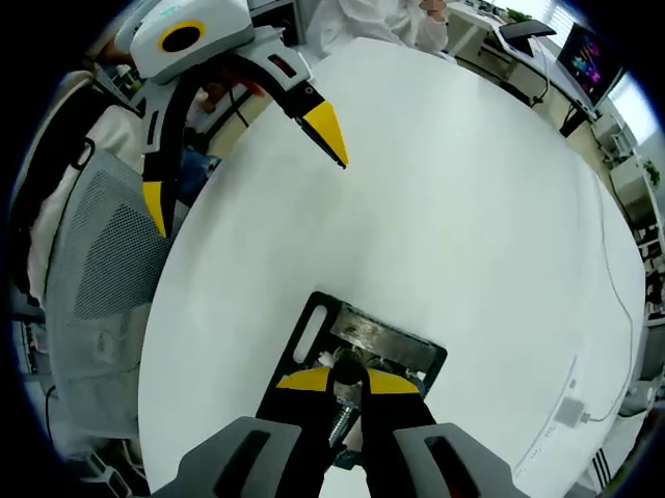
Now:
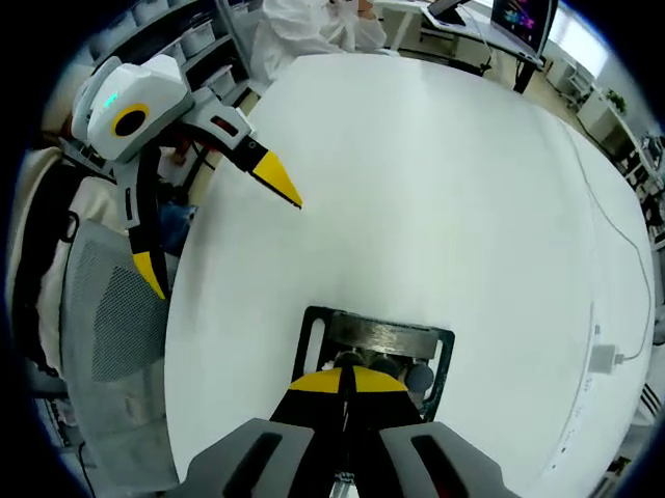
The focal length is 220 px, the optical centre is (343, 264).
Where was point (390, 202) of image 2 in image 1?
[420, 207]
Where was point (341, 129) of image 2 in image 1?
[388, 119]
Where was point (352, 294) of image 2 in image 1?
[361, 288]
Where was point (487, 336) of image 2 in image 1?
[476, 362]
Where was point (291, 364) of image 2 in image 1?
[282, 347]
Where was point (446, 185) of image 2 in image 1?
[477, 206]
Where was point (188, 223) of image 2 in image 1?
[206, 174]
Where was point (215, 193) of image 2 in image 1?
[243, 149]
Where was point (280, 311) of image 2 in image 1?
[283, 288]
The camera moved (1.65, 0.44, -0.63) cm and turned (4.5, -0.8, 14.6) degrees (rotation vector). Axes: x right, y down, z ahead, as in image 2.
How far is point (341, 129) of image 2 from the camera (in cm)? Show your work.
Match in image 1: (388, 119)
Lens distortion: too large to triangulate
Estimated depth ≈ 24.3 cm
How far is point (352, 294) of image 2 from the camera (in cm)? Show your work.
Match in image 1: (361, 288)
Lens distortion: small
Without the rotation = (361, 288) rotated by (-4.5, 0.8, -14.6) degrees = (372, 300)
Shift in x = 372 − 352 = 20 px
Pixels from centre = 372 − 343 = 29 px
Depth = (focal length × move right − pixels from centre × move ahead) / shift = (220 × 1.65 − 29 × (-0.63)) / 20 = (363 − (-18.27)) / 20 = 381.27 / 20 = 19.1 cm
